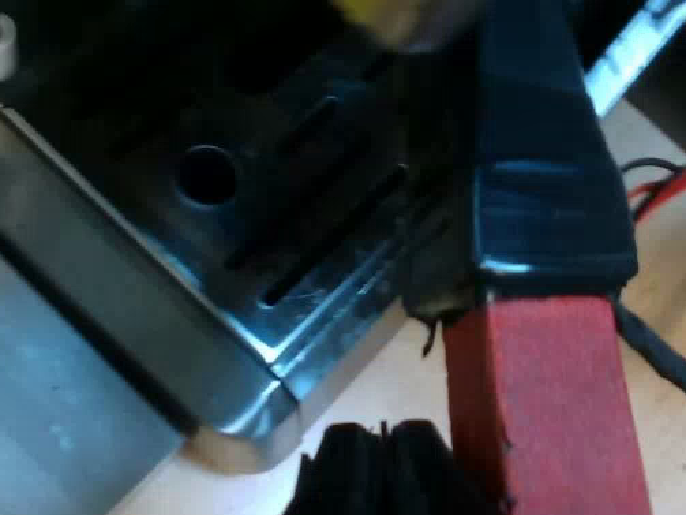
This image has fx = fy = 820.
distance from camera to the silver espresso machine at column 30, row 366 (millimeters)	228
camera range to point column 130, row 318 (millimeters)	238
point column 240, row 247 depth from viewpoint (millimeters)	250
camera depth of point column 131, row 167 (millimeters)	250
